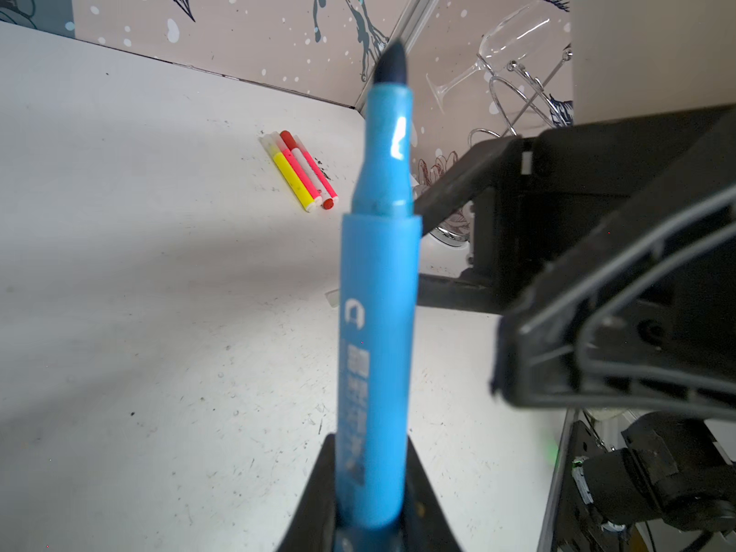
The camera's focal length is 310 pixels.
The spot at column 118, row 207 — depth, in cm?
26.6cm
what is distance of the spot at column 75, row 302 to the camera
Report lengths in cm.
21.0cm
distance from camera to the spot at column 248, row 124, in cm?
45.5cm
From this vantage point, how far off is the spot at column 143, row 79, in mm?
384mm
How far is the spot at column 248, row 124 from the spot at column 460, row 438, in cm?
47.7cm
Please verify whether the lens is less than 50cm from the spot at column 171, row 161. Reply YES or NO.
YES
